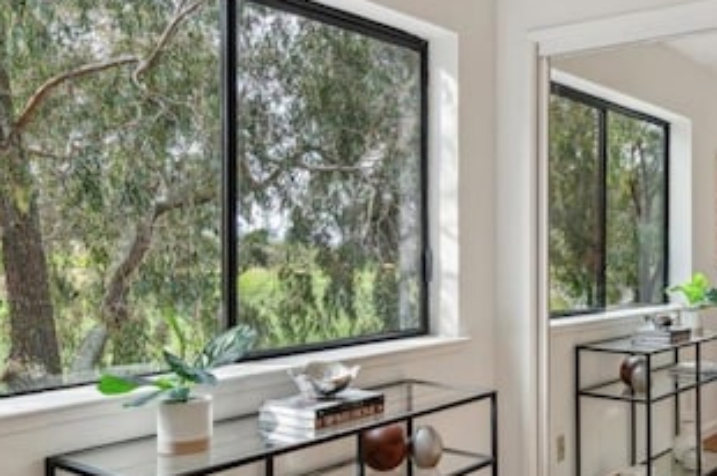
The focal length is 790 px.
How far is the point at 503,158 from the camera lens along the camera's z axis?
3169mm

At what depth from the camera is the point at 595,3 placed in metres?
2.89

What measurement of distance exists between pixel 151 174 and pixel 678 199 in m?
1.78

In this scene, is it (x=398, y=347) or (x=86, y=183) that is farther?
(x=398, y=347)

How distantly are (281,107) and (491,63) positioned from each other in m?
1.02

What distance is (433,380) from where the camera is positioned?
2.89 m

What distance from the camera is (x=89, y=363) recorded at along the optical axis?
85.4 inches

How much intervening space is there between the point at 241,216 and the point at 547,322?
1.31 metres

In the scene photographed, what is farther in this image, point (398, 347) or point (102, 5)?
point (398, 347)

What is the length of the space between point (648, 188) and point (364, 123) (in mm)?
1076

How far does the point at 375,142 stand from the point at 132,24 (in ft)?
3.02

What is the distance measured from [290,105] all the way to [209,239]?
517 mm

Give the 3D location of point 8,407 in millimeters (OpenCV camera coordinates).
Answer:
(-754, 378, 1926)

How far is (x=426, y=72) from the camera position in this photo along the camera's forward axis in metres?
3.10

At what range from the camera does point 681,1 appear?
2.64 metres

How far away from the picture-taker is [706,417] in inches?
108

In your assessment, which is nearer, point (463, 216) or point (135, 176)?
point (135, 176)

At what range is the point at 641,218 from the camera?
9.40ft

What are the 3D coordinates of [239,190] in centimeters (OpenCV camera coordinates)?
(-34, -14, 246)

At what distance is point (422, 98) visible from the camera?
122 inches

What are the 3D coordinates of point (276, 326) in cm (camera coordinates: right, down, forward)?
(-24, 28, 255)
